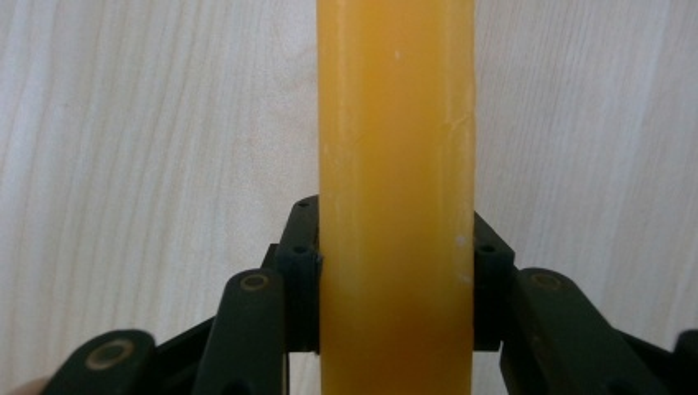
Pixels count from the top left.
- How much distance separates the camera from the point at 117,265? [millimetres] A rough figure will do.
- About 151 mm.
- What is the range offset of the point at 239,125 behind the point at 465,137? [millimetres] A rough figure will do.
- About 77 mm.
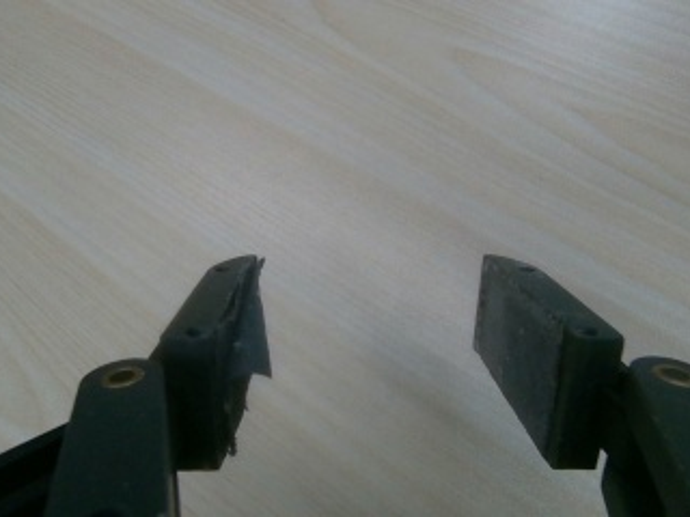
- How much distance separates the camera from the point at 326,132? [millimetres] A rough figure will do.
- About 180 mm.
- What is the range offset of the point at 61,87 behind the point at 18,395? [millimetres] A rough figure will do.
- About 46 mm.
